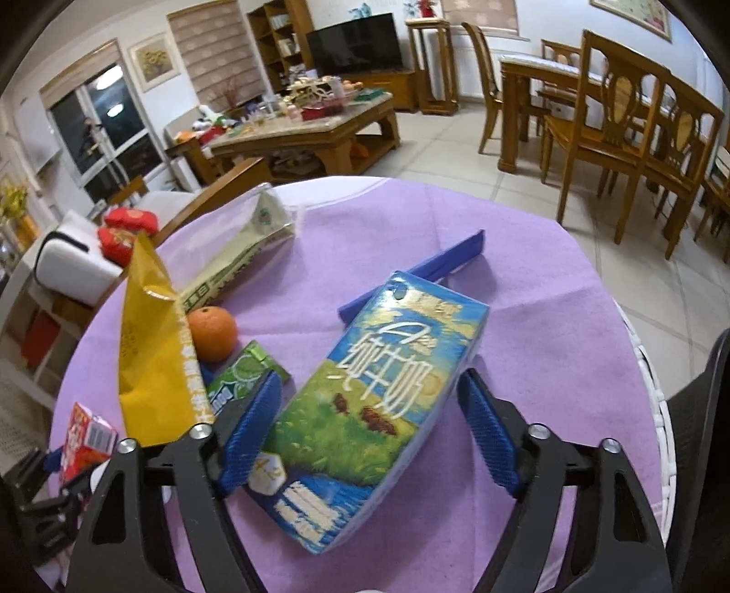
Prompt: What's the distance from my viewpoint to the blue-and-green milk carton located at [379, 411]?
Response: 10.0 cm

Prompt: Point [225, 124] is how far from the camera?
Response: 242.5 cm

Prompt: camera to the green gum pack located at [242, 379] distance pls
Response: 14.8 cm

Prompt: How far back is point [540, 267] relative to point [209, 434], as seen by the camera?
Response: 9.7 cm

Prompt: Which is more close to camera, point [500, 361] or point [293, 310]?
Response: point [500, 361]

Prompt: Not the pixel distance, the real one: how far is the blue-and-green milk carton located at [379, 411] from point [500, 361]?
Response: 8.2 cm

Prompt: Next: point [458, 249] or point [408, 166], which is closer to the camera?
Response: point [458, 249]

Prompt: Say how far the green gum pack located at [242, 379] is from point [540, 267].
Response: 20.4 cm

